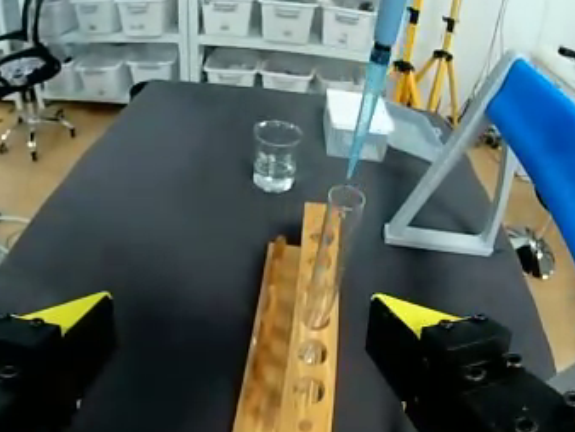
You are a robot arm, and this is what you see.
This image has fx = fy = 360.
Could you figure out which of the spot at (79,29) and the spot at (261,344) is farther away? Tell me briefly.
Farther: the spot at (79,29)
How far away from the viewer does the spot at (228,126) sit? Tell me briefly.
Its depth is about 63.0 cm.
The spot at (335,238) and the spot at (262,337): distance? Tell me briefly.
17.4 cm or so.
